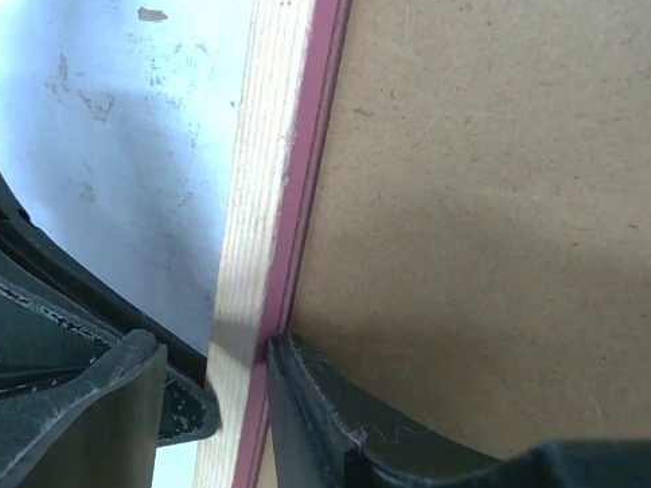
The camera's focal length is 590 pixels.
depth from camera for the surface at (281, 397)
Answer in inches.
4.8 inches
Could you figure out which of the surface at (486, 473) and the surface at (525, 364) is farther away?
the surface at (525, 364)
Is the surface at (289, 199) less than 9 inches out from the lens?
yep
Tell me how far into the scene the surface at (308, 32) sits, measured from the camera. Answer in inches.
4.5 inches
